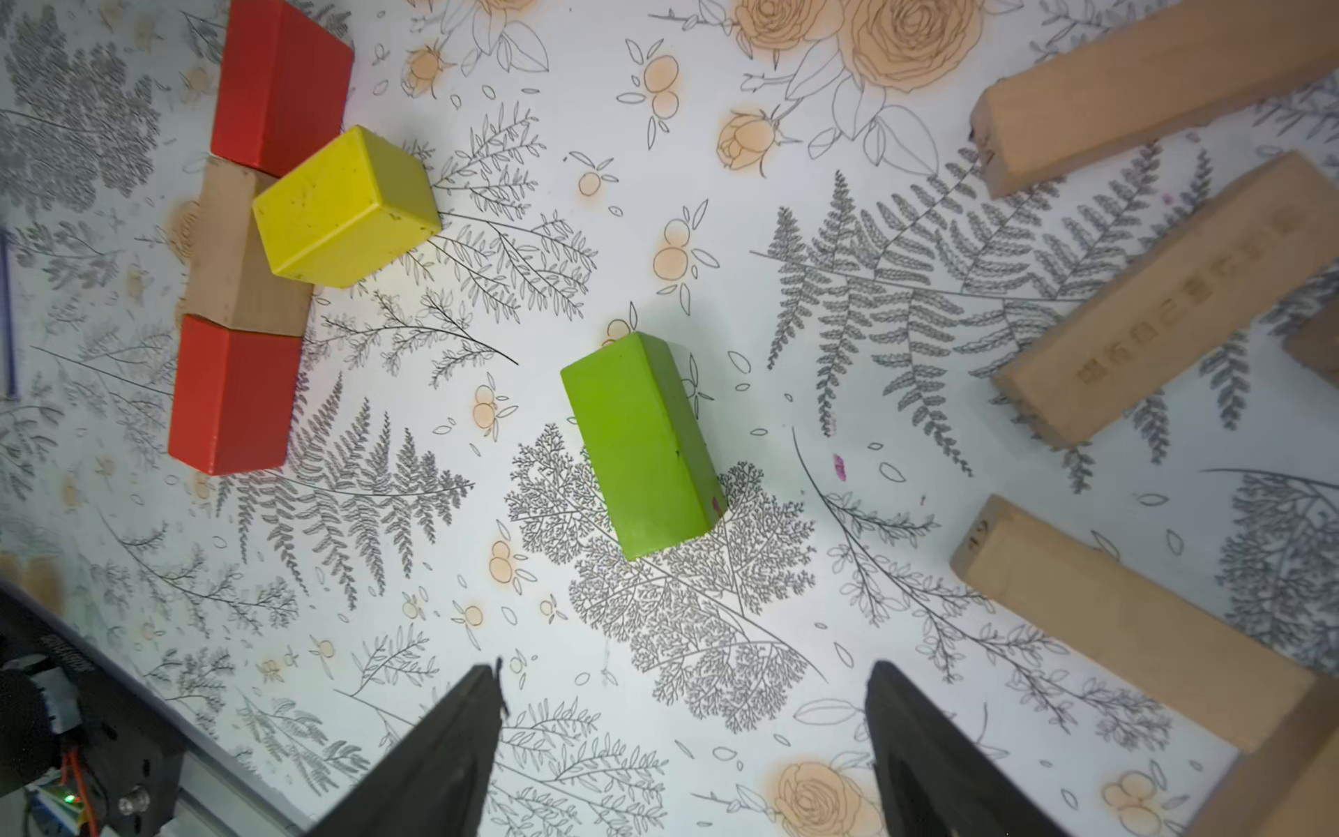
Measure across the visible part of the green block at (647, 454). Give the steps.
Actual size ≈ 6.1 cm
Opposite edges: (606, 345), (680, 543)
Apparent size = √((680 - 606)² + (543 - 345)²) = 211 px
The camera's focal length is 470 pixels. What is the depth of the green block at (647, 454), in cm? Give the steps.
Depth = focal length × actual size / apparent size = 470 × 6.1 / 211 = 13.6 cm
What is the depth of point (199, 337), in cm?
19.8
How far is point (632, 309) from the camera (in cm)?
17.3
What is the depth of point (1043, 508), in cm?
13.9
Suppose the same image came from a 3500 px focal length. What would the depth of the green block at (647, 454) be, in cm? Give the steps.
Depth = focal length × actual size / apparent size = 3500 × 6.1 / 211 = 101.2 cm
